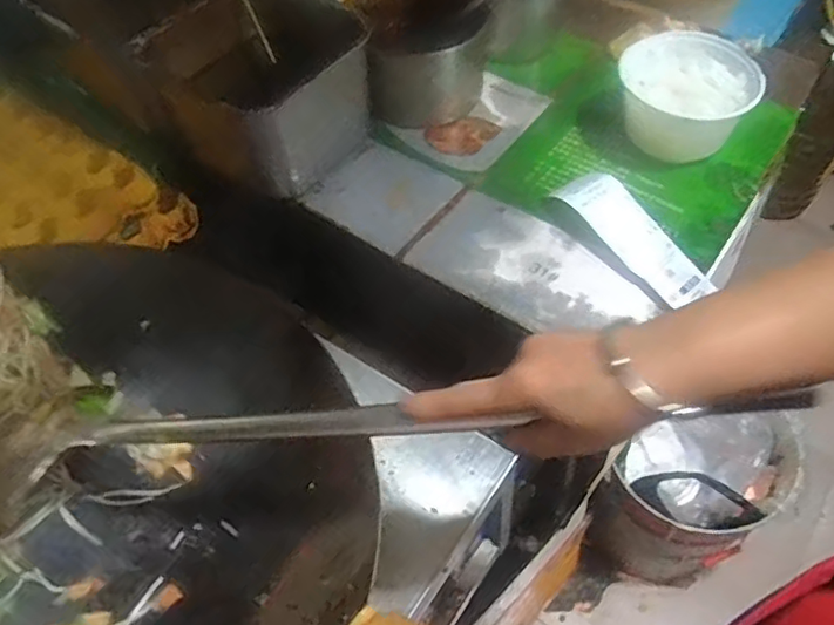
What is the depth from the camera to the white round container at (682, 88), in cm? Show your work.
Opposite edges: (618, 78), (766, 78)
True span parallel to the image plane ≈ 15.5 cm
Apparent span = 766 - 618 = 148 px
Focal length ≈ 680 px
Distance from the camera = focal length * true span / apparent span = 680 * 15.5 / 148 = 71.2 cm
